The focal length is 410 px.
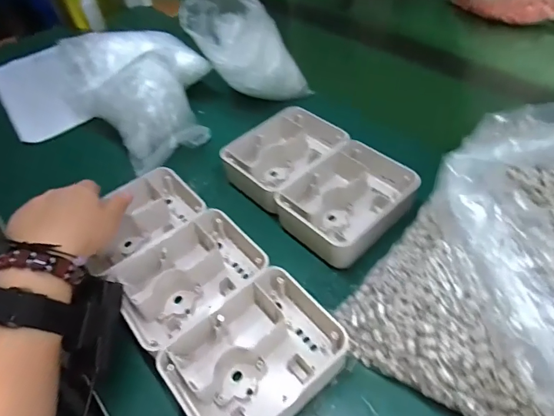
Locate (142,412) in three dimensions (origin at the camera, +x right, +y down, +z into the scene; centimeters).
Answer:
(-10.8, 16.4, 33.1)

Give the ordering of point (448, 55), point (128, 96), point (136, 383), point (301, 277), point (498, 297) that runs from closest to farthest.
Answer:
point (498, 297), point (136, 383), point (301, 277), point (128, 96), point (448, 55)

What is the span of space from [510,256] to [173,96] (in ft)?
1.316

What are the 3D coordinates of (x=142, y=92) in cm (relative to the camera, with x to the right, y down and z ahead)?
(-16.1, -13.8, 48.6)

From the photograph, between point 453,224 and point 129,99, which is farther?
point 129,99

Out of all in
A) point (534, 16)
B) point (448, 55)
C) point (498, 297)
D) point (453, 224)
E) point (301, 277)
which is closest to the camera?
point (498, 297)

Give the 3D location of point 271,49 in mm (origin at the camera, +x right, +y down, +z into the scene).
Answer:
(-7, -201, 514)

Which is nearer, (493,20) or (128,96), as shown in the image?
(128,96)

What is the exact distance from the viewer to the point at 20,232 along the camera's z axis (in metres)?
0.315

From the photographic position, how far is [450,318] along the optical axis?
0.285m

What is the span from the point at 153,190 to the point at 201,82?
23.5cm

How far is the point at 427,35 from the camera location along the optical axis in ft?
2.689

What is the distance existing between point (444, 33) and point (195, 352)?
764 millimetres

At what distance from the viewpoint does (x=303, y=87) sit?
1.933ft

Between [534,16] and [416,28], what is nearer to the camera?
[534,16]

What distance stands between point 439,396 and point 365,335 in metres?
0.067

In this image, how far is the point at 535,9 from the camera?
0.672m

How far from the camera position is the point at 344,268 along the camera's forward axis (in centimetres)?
40.1

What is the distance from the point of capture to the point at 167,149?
47.4 cm

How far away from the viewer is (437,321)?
29.0cm

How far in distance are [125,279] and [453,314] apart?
280mm

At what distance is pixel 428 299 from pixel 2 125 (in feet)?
2.089

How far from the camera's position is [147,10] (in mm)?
901
